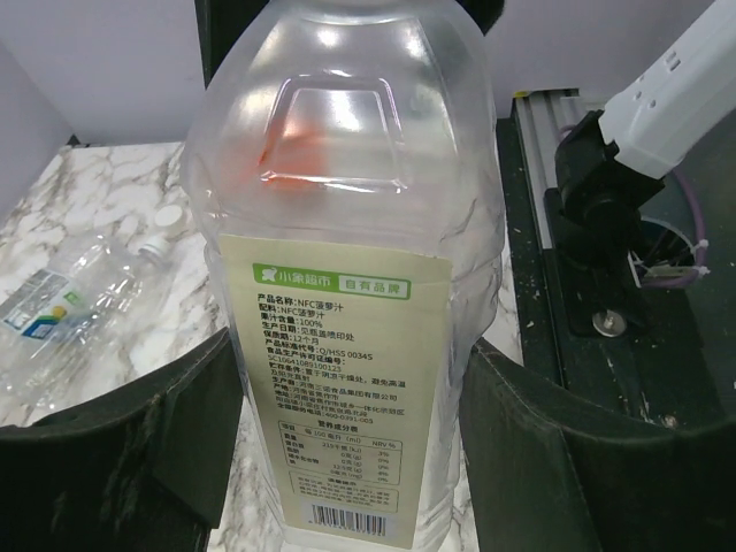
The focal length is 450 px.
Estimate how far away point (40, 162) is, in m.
0.721
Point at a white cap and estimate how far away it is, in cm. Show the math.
Pixel: (169, 219)
Edge pixels: (161, 229), (183, 209)
Size in the image = sqrt((183 - 161)^2 + (229 - 209)^2) = 30 px
Real size ≈ 3.9 cm
Distance = focal length * real size / size in the image = 450 * 3.9 / 30 = 58.5 cm
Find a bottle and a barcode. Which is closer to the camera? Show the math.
Bottle: at (67, 319), depth ≈ 47.7 cm
Barcode: at (357, 522), depth ≈ 15.9 cm
Depths: 15.9 < 47.7
Answer: barcode
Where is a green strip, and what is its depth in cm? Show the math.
Pixel: (303, 278)
Edge pixels: (253, 273), (410, 290)
Size in the image = sqrt((410 - 253)^2 + (290 - 273)^2) = 158 px
Real size ≈ 3.5 cm
Distance = focal length * real size / size in the image = 450 * 3.5 / 158 = 10.0 cm
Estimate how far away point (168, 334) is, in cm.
49.3
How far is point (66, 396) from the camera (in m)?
0.462
